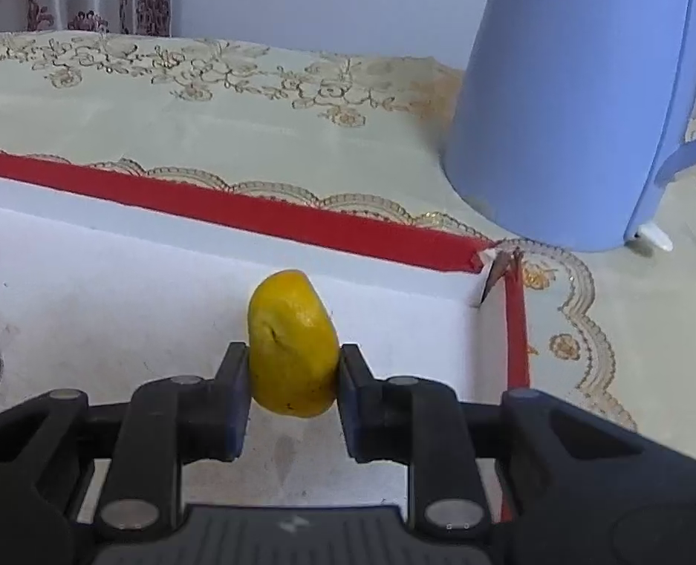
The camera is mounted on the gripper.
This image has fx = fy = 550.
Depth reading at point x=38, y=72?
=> It's roughly 0.407 meters from the lens.
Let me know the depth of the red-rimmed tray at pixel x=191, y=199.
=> It's 0.254 meters away.
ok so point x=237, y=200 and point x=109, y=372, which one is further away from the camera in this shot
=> Point x=237, y=200 is the more distant one.
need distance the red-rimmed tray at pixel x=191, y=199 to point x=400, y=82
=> About 0.286 meters apart.
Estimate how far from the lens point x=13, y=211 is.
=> 0.268 meters from the camera.
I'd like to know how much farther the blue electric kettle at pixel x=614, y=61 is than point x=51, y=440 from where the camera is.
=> Close to 0.186 meters.
